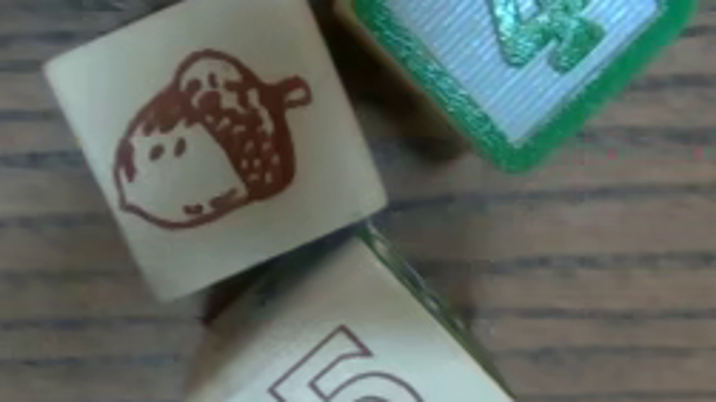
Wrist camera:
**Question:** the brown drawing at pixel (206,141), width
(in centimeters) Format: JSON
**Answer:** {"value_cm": 1.9}

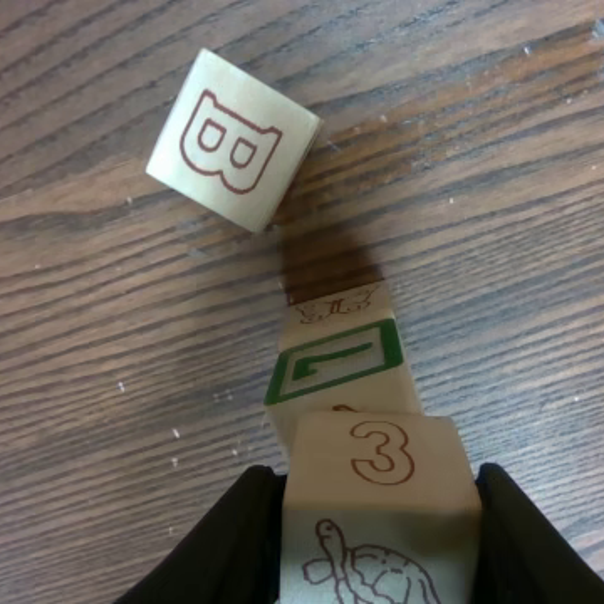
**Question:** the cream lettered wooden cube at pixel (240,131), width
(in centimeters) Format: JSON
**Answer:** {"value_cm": 2.9}

